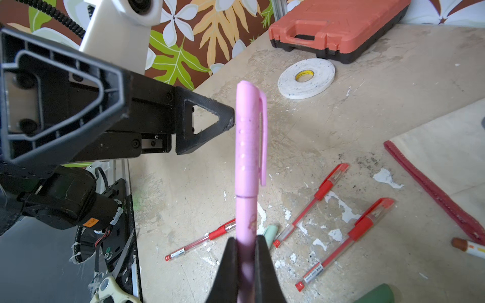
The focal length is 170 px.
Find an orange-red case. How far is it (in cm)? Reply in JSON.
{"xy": [338, 23], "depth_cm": 36.1}
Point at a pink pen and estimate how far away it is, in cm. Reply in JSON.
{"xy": [245, 162], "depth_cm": 8.8}
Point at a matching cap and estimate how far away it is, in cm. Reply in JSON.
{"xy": [247, 131], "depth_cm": 8.8}
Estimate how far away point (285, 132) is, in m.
0.329
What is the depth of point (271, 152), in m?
0.316
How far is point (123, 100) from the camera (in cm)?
6.9
